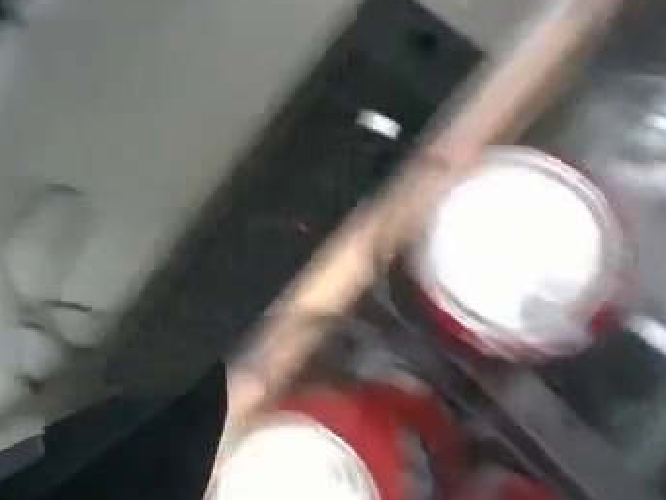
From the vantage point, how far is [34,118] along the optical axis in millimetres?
1508

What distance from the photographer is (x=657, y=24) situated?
11.41 inches

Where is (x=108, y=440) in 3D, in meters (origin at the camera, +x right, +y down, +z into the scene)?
(-0.026, 0.022, 0.075)

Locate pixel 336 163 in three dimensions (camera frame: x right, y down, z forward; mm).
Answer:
(5, -82, 613)

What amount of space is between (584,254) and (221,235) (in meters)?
0.512

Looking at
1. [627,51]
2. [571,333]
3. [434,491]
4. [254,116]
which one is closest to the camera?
[571,333]

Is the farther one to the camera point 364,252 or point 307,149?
point 307,149

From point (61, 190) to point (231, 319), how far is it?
3.215 ft

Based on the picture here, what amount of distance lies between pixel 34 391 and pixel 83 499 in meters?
1.514

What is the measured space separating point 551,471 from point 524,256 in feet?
0.520

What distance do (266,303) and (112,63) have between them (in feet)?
3.362

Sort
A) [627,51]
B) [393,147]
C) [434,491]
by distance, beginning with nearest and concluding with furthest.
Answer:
[434,491] → [627,51] → [393,147]

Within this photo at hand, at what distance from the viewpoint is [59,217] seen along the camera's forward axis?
145.8 centimetres

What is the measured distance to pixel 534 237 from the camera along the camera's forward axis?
17.9 cm

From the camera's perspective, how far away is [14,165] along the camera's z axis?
151.5 centimetres

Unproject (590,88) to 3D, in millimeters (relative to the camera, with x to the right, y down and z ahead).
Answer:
(124, -78, 297)

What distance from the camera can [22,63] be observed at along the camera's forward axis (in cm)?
153.2

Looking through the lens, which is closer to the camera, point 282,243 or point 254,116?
point 282,243

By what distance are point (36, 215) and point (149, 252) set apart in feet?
1.022

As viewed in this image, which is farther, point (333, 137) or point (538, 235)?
point (333, 137)

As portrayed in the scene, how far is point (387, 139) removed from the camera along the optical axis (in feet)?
1.950

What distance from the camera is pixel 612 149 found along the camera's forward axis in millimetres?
294

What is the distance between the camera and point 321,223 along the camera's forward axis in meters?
0.614
